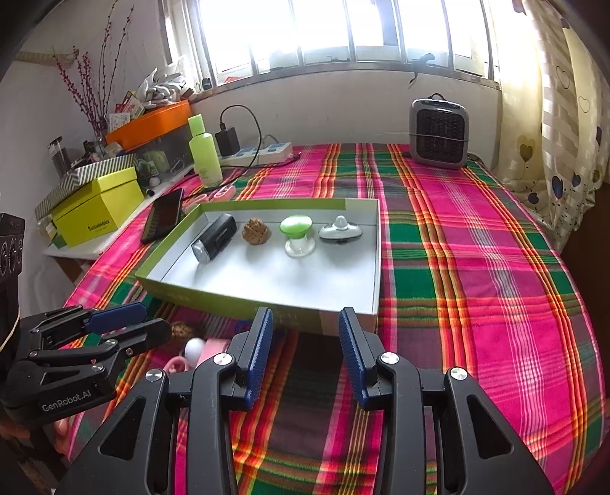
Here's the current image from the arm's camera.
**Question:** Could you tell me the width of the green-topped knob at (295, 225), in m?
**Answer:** Roughly 0.031 metres.

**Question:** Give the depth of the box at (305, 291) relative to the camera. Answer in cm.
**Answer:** It's roughly 20.8 centimetres from the lens.

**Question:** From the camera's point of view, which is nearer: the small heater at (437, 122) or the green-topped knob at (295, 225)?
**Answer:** I'd say the green-topped knob.

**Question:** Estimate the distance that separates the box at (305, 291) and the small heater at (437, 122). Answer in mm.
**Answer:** approx 378 millimetres

